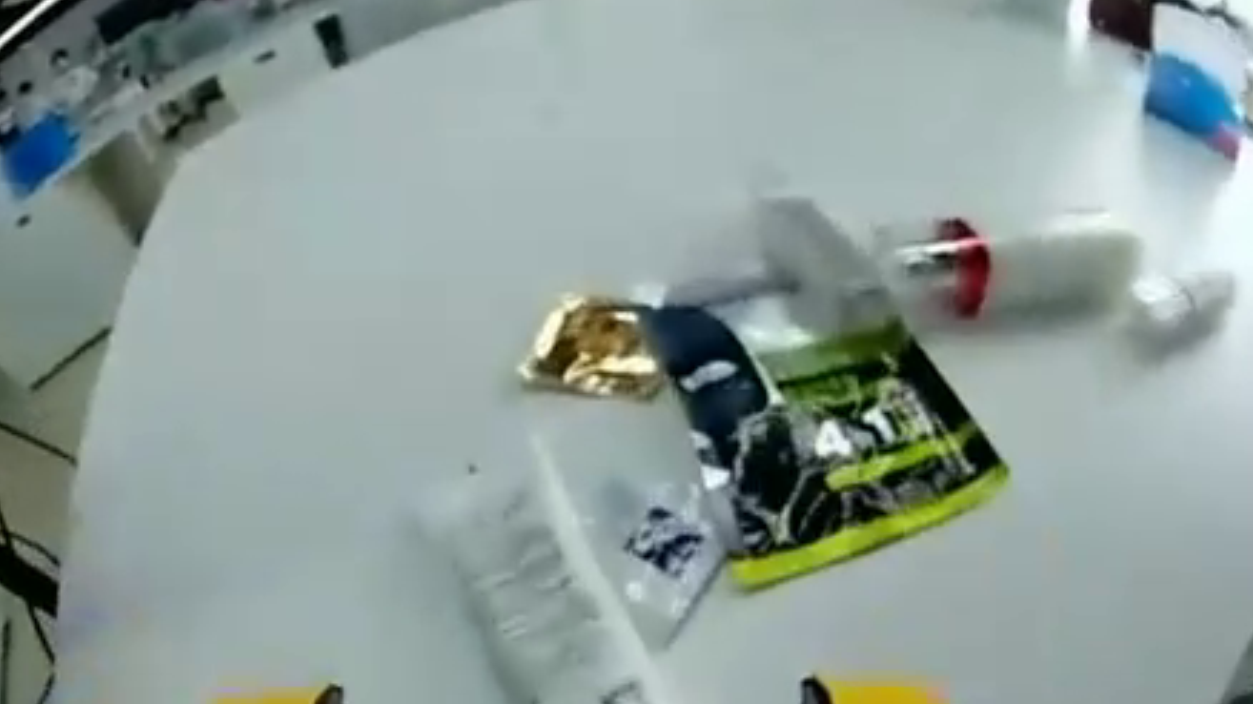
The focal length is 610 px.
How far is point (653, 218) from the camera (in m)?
0.331
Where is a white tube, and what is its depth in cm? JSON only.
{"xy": [576, 685], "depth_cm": 16.0}
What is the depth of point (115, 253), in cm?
186.8
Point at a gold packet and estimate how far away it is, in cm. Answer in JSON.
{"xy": [587, 339], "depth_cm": 27.9}
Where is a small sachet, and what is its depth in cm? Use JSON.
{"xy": [659, 550], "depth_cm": 20.6}
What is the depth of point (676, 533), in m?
0.209
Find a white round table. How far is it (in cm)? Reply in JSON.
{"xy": [353, 181], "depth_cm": 47.1}
